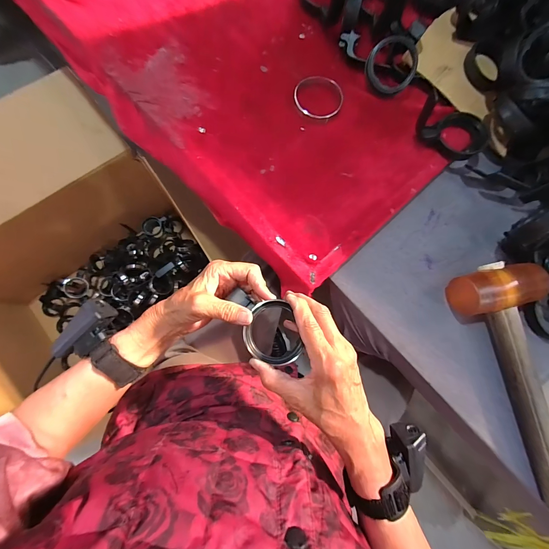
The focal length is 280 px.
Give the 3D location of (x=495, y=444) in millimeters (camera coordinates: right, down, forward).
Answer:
(286, 221, 358)

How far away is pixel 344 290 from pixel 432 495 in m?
1.20

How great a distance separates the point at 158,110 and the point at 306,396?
42.2 cm

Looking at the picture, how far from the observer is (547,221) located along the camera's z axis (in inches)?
12.43

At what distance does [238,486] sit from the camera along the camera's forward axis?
0.716ft

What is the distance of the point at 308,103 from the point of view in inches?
15.89

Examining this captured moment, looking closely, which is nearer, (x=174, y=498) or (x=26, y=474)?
(x=174, y=498)

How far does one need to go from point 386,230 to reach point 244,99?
284mm

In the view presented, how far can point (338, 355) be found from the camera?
0.865ft

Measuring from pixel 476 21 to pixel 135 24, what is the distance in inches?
21.12

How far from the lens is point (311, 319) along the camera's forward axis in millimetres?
283

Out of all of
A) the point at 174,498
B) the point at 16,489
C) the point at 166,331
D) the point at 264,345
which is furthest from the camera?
the point at 264,345

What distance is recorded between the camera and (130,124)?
44.5cm

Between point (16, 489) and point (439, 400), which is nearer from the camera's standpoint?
point (16, 489)

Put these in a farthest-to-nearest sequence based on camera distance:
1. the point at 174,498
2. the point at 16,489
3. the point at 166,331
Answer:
the point at 166,331, the point at 16,489, the point at 174,498

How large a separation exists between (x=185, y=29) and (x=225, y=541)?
61.3cm

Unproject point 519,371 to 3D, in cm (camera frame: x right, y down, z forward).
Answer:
(30.7, 12.1, 34.6)

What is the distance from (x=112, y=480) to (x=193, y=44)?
547 mm

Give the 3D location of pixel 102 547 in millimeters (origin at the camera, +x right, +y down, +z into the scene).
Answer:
(-94, 149, 150)

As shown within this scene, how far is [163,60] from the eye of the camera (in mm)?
412

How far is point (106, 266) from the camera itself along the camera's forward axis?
1.03 m

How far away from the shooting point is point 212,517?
18.8 centimetres

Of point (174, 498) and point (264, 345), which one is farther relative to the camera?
point (264, 345)
